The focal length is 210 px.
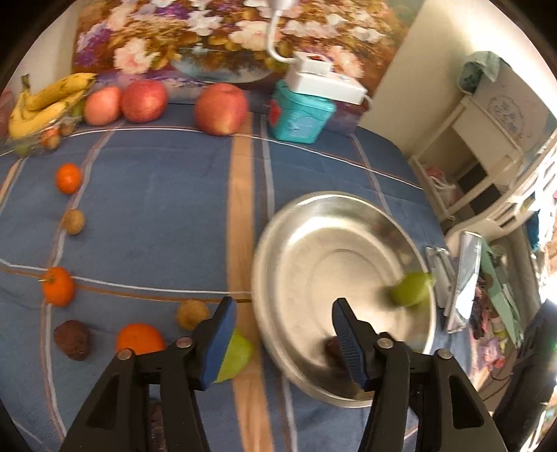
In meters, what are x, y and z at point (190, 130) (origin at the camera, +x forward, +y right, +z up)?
(0.251, -0.128, 0.160)

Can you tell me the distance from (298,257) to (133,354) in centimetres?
17.7

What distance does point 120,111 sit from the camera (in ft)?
0.691

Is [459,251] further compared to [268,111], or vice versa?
[268,111]

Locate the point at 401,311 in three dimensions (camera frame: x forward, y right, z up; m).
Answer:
(0.235, 0.154, -0.086)

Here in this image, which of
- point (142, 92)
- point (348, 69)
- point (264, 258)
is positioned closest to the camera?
point (264, 258)

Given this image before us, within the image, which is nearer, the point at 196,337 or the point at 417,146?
the point at 196,337

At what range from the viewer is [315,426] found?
144mm

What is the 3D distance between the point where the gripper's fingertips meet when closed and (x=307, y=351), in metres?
0.084

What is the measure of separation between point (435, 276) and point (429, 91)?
17.29 inches

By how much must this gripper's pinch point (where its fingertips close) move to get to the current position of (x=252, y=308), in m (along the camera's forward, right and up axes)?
(0.051, -0.026, -0.022)

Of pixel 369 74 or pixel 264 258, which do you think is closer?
pixel 264 258

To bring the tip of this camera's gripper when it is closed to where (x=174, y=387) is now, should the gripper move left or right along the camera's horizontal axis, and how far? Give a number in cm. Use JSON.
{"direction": "left", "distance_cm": 3.3}

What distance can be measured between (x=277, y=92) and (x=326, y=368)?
35.8 cm

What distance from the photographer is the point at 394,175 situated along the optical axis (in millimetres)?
386

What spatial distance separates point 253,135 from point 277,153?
0.051 metres

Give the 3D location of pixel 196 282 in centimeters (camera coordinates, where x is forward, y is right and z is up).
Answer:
(17.4, -7.4, -3.3)

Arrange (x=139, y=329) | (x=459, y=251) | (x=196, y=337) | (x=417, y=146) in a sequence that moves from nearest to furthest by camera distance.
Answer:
(x=196, y=337) < (x=139, y=329) < (x=459, y=251) < (x=417, y=146)

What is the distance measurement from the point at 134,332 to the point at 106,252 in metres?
0.090

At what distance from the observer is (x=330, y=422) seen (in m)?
0.149

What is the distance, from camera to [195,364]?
64 millimetres

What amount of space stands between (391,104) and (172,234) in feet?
1.727

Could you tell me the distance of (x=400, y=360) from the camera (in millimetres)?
61

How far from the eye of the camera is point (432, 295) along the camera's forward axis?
0.734 feet

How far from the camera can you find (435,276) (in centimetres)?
29.0

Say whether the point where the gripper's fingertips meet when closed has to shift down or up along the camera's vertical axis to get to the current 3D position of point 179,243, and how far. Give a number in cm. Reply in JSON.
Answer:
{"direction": "up", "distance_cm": 3.6}

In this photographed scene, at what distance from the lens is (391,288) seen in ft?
0.811
